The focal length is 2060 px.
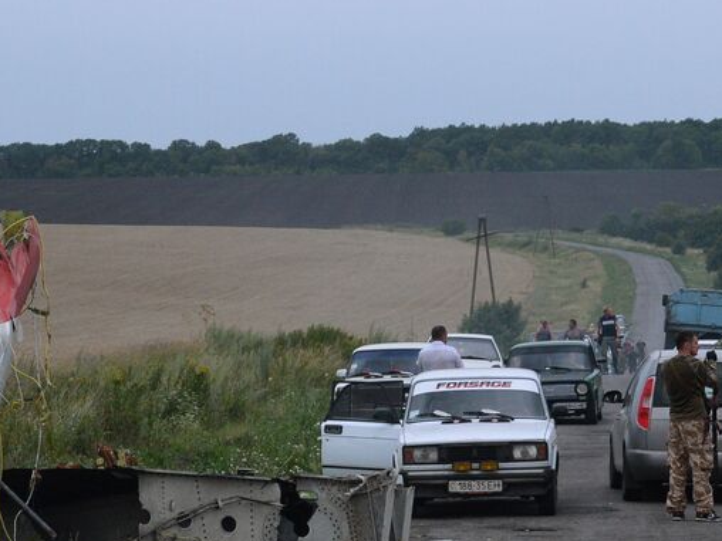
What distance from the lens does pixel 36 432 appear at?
69.8 ft

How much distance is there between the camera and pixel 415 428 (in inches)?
871

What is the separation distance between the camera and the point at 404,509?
16632mm

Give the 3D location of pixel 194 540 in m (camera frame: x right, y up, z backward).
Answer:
(-1.29, -2.08, -15.70)

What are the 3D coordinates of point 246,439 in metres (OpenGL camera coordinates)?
(-1.53, -2.26, -27.43)

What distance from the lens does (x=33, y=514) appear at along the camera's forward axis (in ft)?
50.6

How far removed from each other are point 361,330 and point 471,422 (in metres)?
37.9

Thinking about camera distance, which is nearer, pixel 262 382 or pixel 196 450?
pixel 196 450

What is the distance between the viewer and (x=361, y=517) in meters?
15.8

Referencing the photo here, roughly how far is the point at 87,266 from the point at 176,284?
5.86 metres

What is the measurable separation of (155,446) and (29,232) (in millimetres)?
10499

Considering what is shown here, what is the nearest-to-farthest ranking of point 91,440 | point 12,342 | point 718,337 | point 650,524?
point 12,342
point 650,524
point 91,440
point 718,337

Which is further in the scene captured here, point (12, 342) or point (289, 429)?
point (289, 429)

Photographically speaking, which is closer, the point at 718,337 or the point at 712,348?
the point at 712,348

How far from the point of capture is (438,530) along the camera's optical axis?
2061 centimetres

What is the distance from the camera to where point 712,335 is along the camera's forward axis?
43.9 meters

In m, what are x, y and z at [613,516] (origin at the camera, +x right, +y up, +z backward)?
(2.66, -2.59, -21.63)

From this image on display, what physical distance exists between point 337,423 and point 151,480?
7.90 meters

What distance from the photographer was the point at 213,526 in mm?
15676

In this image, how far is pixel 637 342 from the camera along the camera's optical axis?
68.9 metres

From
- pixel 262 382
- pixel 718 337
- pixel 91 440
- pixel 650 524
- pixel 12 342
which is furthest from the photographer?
pixel 718 337

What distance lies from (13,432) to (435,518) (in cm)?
460

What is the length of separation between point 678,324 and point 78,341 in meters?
14.4
